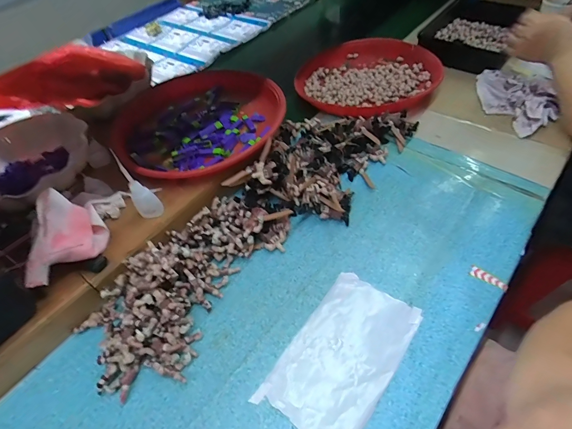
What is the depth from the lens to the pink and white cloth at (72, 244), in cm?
42.1
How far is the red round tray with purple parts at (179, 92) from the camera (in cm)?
59.9
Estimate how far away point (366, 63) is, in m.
0.713
